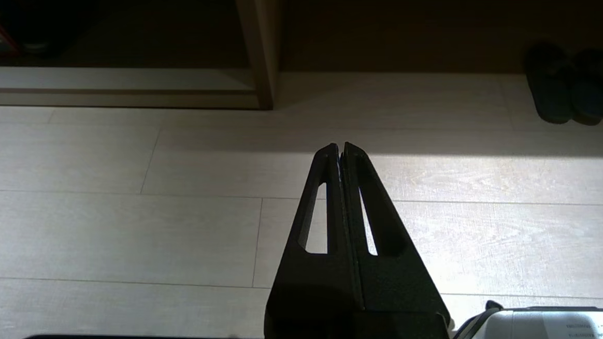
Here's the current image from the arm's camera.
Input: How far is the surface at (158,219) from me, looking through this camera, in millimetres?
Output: 767 mm
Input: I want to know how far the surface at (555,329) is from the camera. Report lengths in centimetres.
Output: 40.4 cm
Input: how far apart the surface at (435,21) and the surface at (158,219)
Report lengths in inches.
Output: 37.3 in
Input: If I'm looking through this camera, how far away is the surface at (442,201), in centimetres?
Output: 74.8 cm
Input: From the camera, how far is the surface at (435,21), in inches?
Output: 39.5 in
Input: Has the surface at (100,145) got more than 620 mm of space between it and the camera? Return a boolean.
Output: true
